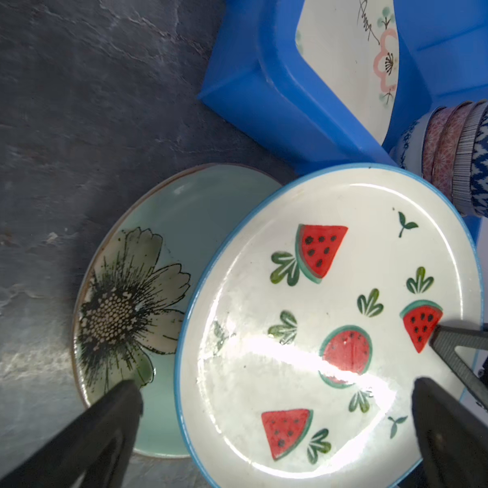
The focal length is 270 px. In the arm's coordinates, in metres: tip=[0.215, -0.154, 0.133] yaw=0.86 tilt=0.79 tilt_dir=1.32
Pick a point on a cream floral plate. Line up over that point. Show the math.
Cream floral plate: pixel (328, 288)
Where the gripper would land: (207, 351)
Gap right in the image ≈ 0.072 m
Gap up in the image ≈ 0.014 m
Image right, in the arm's axes = (cos(yaw), sin(yaw)) = (cos(0.86), sin(0.86)) = (0.652, 0.758)
Image up, in the arm's axes = (-sin(yaw), cos(yaw)) = (-0.758, 0.652)
Move = gap right · image right + gap up · image up = 0.072 · (0.652, 0.758) + 0.014 · (-0.758, 0.652) = (0.036, 0.064) m
Goal = tip + move = (0.215, -0.154) + (0.036, 0.064) = (0.251, -0.090) m
Length of the move = √(0.036² + 0.064²) = 0.073 m
Lined up to begin with (within 0.02 m)? 0.073 ≥ 0.02, so no
